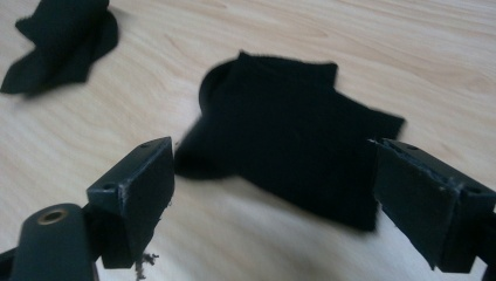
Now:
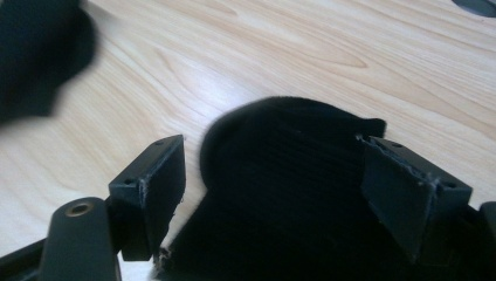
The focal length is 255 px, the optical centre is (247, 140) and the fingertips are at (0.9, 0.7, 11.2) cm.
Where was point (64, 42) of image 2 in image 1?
[95, 29]
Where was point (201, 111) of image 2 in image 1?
[199, 71]
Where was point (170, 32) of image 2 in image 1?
[175, 22]
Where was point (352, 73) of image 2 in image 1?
[316, 40]
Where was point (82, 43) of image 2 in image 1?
[107, 32]
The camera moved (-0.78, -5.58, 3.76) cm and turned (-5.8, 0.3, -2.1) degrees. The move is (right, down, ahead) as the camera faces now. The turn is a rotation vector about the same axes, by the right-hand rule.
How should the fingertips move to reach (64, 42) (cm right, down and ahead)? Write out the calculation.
In image 1: (95, 29)
Lens distortion: small
Corrected for the turn = (95, 29) rotated by (5.8, -0.3, 2.1) degrees = (90, -10)
Shift in y = -10 - 42 = -52 px
Pixels from centre = -10 - 140 = -150 px
Depth = (focal length * move down - pixels from centre * move ahead) / shift = (255 * (-5.58) - (-150) * 3.76) / (-52) = (-1422.9 - (-564)) / (-52) = -858.9 / (-52) = 16.5 cm
Right of the camera = (x - centre x) * depth / focal length = (64 - 247) * 16.5 / 255 = -11.8 cm
Down from the camera = (y - centre y) * depth / focal length = (42 - 140) * 16.5 / 255 = -6.3 cm
Offset = (right, down, depth) - fingertips = (-11.8, -6.3, 16.5) - (0.9, 0.7, 11.2) = (-12.7, -7.0, 5.3) cm
If I closed now, would that point be between the fingertips? no
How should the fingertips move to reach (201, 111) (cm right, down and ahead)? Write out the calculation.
In image 1: (199, 71)
Lens distortion: small
Corrected for the turn = (199, 71) rotated by (5.8, -0.3, 2.1) degrees = (199, 41)
Shift in y = 41 - 111 = -70 px
Pixels from centre = 41 - 140 = -99 px
Depth = (focal length * move down - pixels from centre * move ahead) / shift = (255 * (-5.58) - (-99) * 3.76) / (-70) = (-1422.9 - (-372.24)) / (-70) = -1050.66 / (-70) = 15.0 cm
Right of the camera = (x - centre x) * depth / focal length = (201 - 247) * 15.0 / 255 = -2.7 cm
Down from the camera = (y - centre y) * depth / focal length = (111 - 140) * 15.0 / 255 = -1.7 cm
Offset = (right, down, depth) - fingertips = (-2.7, -1.7, 15.0) - (0.9, 0.7, 11.2) = (-3.6, -2.4, 3.8) cm
If I closed now, would that point be between the fingertips? no
